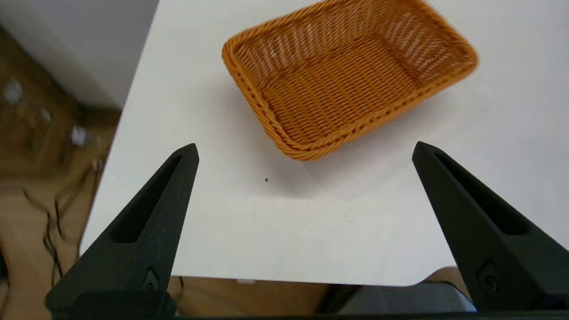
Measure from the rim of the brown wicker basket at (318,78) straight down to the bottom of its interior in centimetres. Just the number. 8
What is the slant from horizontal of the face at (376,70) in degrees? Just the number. 2
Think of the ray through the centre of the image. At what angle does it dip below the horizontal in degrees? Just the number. 66
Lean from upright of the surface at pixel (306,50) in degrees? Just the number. 17
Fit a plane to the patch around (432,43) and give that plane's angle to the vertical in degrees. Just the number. 14
